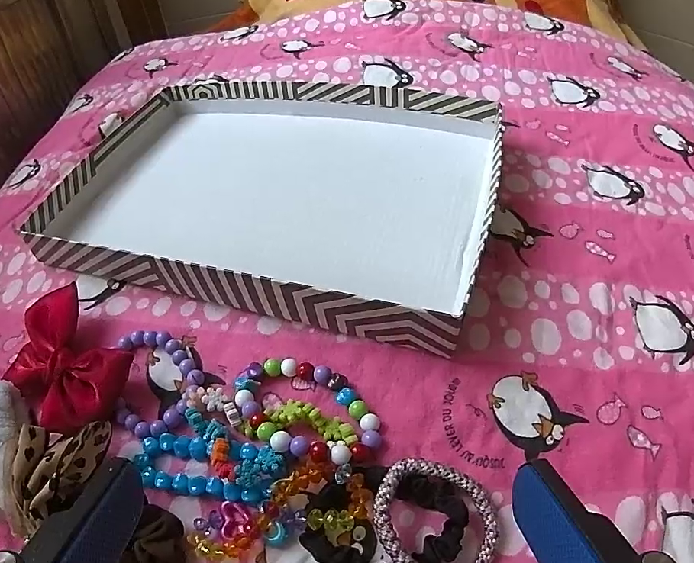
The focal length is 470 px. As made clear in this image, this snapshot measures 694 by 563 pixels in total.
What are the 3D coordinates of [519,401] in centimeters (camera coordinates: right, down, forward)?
(8.9, 5.9, 22.3)

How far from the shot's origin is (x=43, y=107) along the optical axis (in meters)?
0.617

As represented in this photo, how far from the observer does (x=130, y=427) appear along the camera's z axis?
8.81 inches

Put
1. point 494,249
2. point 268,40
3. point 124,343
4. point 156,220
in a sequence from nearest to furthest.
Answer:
point 124,343 < point 494,249 < point 156,220 < point 268,40

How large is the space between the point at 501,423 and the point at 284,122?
322mm

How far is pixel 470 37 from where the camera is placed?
0.479 meters

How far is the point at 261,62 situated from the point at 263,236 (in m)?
0.291

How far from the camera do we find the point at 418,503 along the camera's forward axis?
7.59 inches

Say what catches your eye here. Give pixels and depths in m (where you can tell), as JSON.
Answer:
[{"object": "brown scrunchie", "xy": [156, 545], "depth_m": 0.173}, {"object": "pink-white braided band", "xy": [435, 526]}, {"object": "red bow", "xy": [65, 365], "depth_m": 0.234}, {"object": "striped shallow box", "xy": [256, 289], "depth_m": 0.247}]

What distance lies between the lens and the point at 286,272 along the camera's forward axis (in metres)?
0.291

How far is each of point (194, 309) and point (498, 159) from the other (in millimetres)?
222

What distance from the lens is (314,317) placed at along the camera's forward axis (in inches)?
9.93

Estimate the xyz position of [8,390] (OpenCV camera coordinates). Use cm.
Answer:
(-19.6, 5.8, 21.6)

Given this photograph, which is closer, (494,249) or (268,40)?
(494,249)

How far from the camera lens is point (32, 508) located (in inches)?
6.58

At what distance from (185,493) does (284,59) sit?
45.9 cm

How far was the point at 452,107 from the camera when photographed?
368 millimetres

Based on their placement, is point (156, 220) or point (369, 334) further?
point (156, 220)
